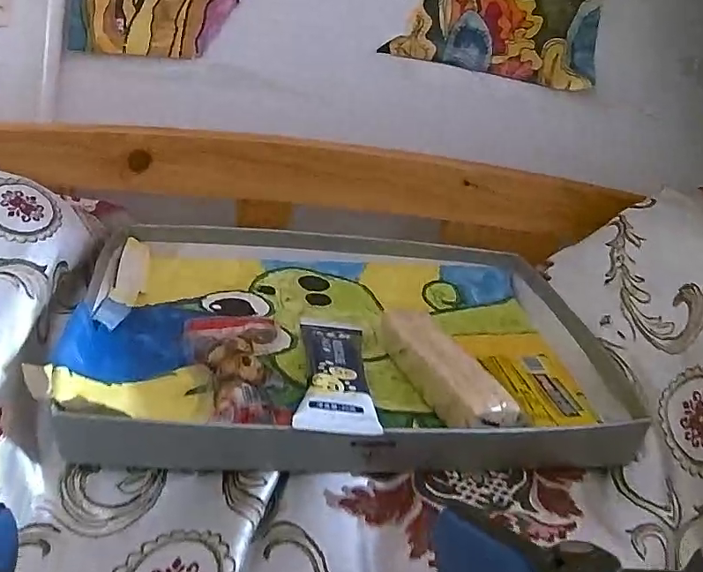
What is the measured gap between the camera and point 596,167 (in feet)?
2.25

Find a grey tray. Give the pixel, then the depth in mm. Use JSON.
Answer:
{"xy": [346, 446], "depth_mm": 334}

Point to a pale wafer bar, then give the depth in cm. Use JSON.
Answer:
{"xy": [452, 368], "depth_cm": 40.2}

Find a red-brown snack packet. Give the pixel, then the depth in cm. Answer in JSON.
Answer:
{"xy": [235, 368], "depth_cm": 38.1}

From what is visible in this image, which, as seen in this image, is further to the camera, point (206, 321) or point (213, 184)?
point (213, 184)

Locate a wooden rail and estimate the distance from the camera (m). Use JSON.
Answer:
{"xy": [222, 169], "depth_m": 0.540}

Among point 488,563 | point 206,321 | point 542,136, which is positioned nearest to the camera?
point 488,563

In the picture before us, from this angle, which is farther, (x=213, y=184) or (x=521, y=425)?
(x=213, y=184)

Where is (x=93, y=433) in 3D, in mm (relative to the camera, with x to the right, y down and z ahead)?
(-131, 75, 310)

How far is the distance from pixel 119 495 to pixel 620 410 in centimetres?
31.8

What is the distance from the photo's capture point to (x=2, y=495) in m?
0.30

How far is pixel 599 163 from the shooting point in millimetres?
684

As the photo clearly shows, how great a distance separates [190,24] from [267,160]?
0.509ft

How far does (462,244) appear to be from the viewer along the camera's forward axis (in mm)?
602

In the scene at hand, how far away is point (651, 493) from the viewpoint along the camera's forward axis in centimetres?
36.2

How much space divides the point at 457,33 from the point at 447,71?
1.60 inches

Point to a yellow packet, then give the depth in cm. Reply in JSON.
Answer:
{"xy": [544, 390], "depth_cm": 42.4}

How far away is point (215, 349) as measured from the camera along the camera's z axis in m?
0.42

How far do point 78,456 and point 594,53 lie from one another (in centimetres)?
62.9

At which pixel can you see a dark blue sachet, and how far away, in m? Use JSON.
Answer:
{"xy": [337, 375], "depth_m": 0.370}

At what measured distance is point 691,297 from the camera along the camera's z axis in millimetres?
452

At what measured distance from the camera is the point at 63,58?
21.24 inches

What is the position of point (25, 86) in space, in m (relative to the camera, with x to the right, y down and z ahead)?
(-0.296, -0.196, 0.538)
